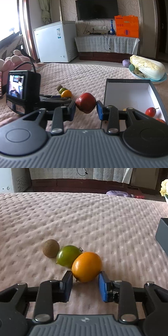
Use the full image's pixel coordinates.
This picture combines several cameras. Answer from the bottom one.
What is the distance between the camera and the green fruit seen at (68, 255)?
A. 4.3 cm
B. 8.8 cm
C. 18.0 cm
C
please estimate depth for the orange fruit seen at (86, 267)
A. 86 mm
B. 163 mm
B
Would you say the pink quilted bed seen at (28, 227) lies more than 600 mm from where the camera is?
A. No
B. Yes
A
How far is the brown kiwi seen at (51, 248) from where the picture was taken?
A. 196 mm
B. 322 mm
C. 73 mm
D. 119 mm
A
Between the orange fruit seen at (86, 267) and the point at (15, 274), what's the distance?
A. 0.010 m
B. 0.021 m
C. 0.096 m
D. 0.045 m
C
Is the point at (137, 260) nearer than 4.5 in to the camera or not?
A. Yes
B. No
B
